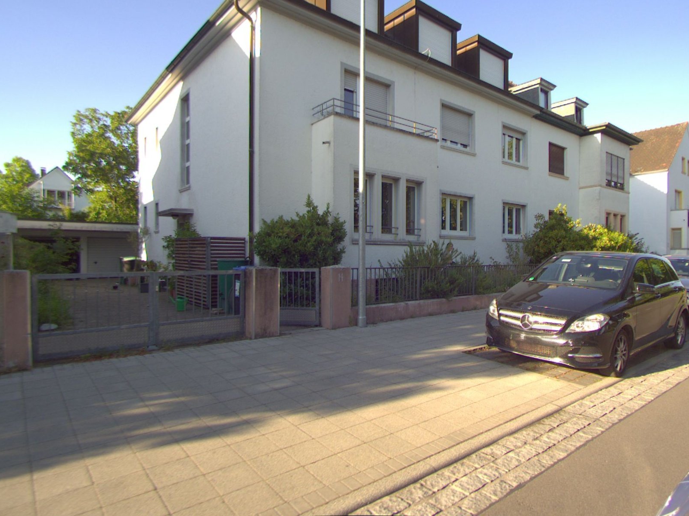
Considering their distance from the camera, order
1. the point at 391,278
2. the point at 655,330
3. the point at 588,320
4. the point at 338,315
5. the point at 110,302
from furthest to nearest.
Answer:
1. the point at 110,302
2. the point at 391,278
3. the point at 338,315
4. the point at 655,330
5. the point at 588,320

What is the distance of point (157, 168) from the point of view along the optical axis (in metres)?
17.7

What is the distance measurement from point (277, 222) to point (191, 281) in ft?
10.6

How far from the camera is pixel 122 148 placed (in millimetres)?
33331

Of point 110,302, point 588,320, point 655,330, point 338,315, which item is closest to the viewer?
point 588,320

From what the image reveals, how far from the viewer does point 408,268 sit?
33.2 ft

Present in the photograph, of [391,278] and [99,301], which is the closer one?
[391,278]

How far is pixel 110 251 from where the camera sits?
2418cm

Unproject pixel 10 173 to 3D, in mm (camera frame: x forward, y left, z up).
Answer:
(76706, 57676, 14050)

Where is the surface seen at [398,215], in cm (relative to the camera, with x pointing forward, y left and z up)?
(1203, -153, 115)

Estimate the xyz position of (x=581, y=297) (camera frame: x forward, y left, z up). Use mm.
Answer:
(5438, -3097, -503)

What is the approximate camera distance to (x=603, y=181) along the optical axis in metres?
20.2

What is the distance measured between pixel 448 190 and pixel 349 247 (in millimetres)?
5639

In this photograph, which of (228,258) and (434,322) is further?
(228,258)

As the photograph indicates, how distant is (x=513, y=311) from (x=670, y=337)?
3.33m

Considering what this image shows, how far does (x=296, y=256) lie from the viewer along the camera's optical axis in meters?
9.42

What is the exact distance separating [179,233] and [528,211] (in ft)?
45.2

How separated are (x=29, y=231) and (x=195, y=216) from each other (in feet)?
43.4

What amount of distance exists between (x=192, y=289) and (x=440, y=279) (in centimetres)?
724

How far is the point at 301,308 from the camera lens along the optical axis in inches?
327

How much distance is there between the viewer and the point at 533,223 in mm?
18134

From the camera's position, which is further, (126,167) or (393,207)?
(126,167)

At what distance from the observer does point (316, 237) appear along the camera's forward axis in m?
9.52
